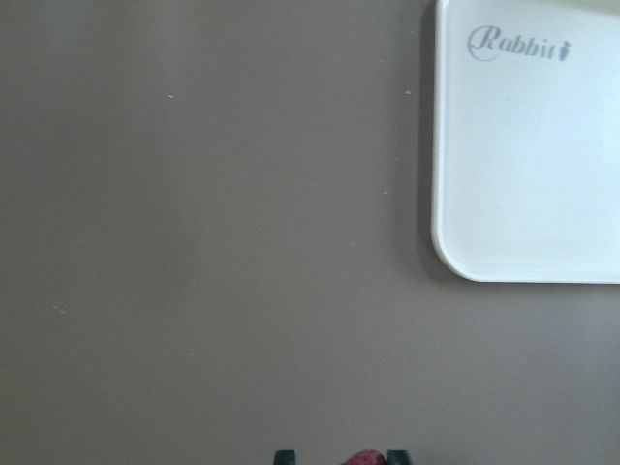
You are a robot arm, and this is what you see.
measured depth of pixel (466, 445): 297 mm
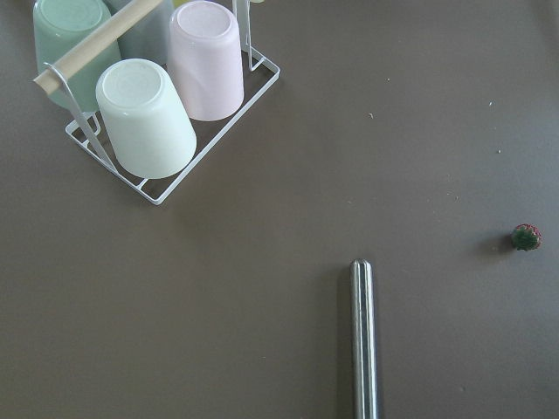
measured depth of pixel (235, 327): 423 mm
